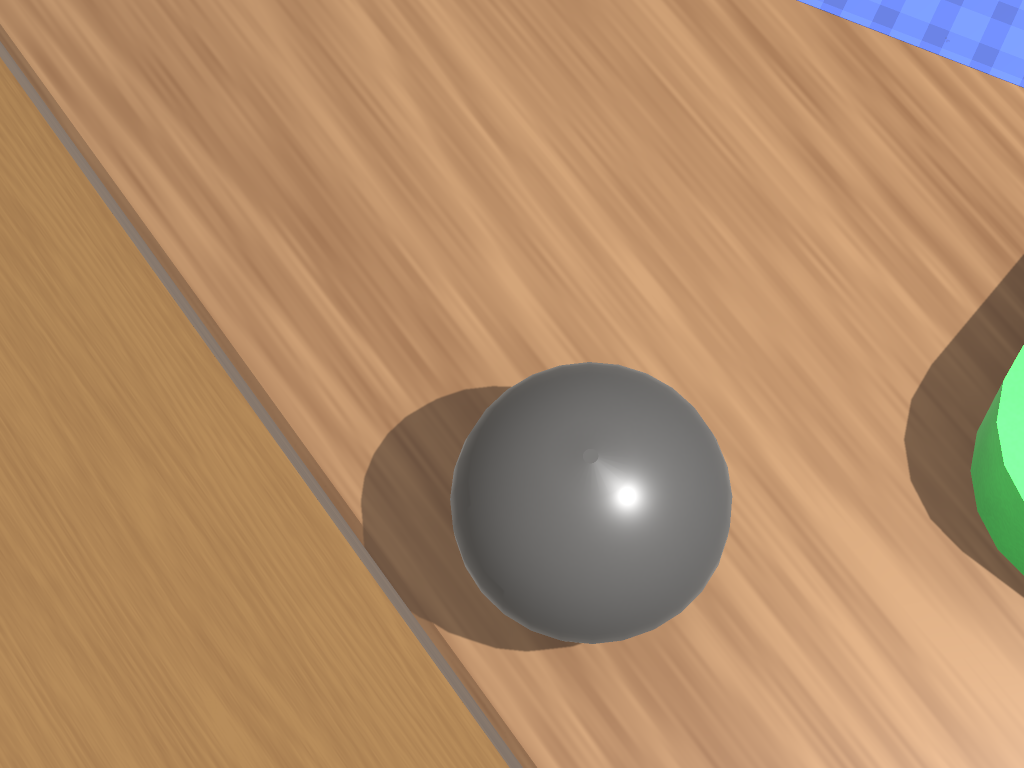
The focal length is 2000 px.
* **less depth (the ball located at (591, 503) vs pixel (671, 153)):** ball located at (591, 503)
* **pixel (712, 531) camera depth (inches):** 13.6
* **pixel (544, 283) depth estimate (inches):** 15.8
* **distance from camera to pixel (766, 620) (inches):** 14.8
* **pixel (466, 598) camera distance (inches):** 14.9
